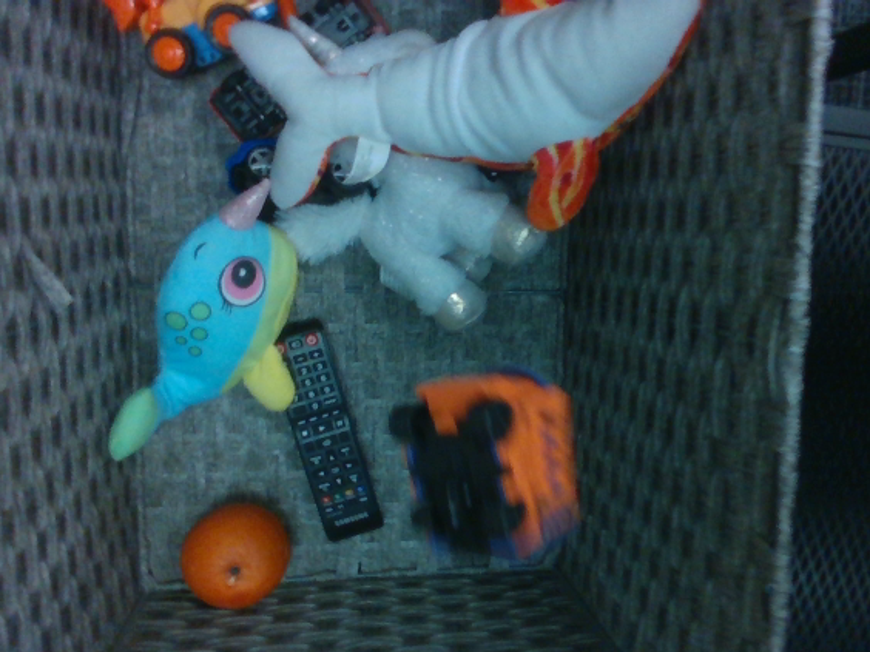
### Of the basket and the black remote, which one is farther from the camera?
the black remote

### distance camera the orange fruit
62.3 cm

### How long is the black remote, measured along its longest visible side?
15.8 cm

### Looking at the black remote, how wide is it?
4.0 cm

